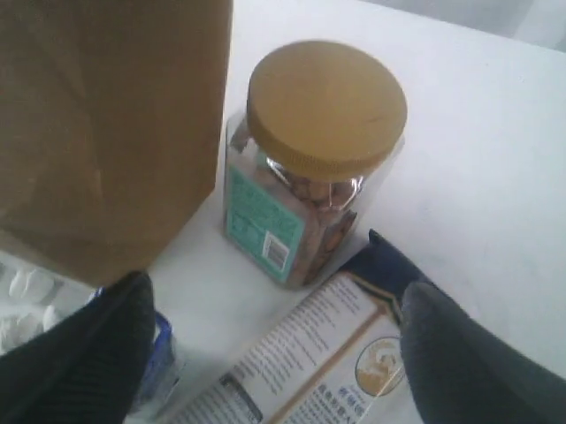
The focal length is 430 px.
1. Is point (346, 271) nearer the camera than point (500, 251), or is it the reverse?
Point (346, 271)
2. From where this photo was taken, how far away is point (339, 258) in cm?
38.3 cm
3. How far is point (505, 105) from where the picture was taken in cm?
52.5 cm
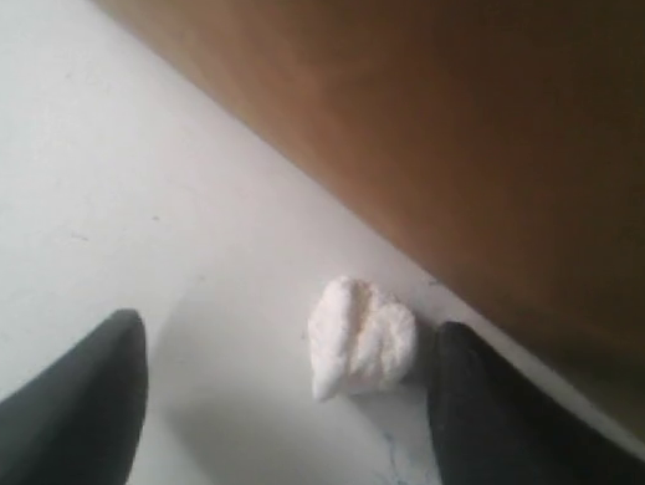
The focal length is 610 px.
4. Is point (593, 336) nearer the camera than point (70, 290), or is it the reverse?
Point (593, 336)
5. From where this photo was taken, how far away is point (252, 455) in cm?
12.9 cm
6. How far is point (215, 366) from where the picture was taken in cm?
13.0 cm
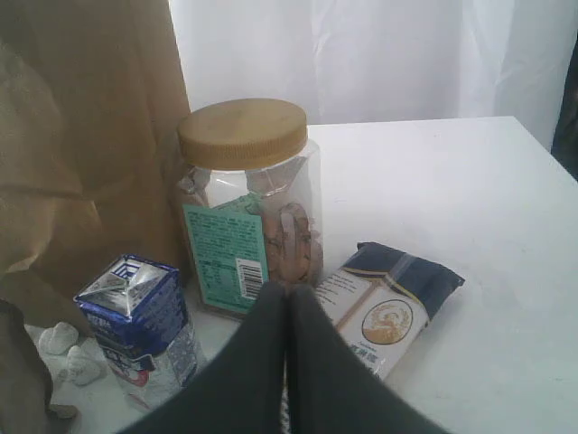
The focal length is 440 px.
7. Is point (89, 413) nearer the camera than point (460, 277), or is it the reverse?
Point (89, 413)
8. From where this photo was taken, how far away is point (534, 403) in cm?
29.2 cm
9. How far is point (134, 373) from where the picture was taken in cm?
28.4 cm
